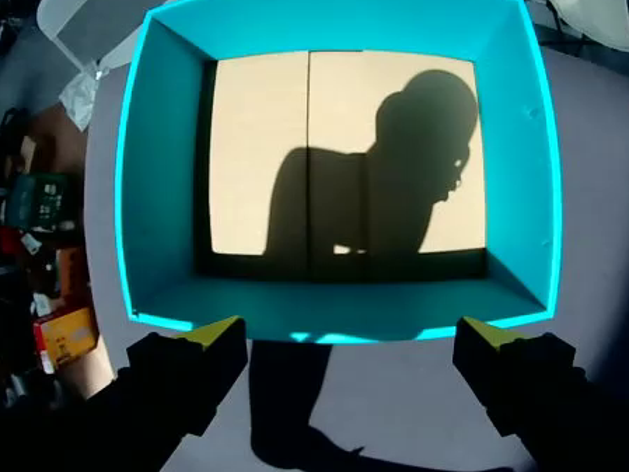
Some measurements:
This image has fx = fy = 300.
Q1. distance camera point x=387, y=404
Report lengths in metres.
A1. Approximately 0.352 m

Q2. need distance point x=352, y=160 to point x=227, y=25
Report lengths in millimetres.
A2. Approximately 211 mm

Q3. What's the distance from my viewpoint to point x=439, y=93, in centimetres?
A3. Approximately 30.3 cm

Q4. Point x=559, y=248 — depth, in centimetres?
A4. Approximately 17.8 cm

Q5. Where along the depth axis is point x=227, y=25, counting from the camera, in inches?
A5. Approximately 9.9 in

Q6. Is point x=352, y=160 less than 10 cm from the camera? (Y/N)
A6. N

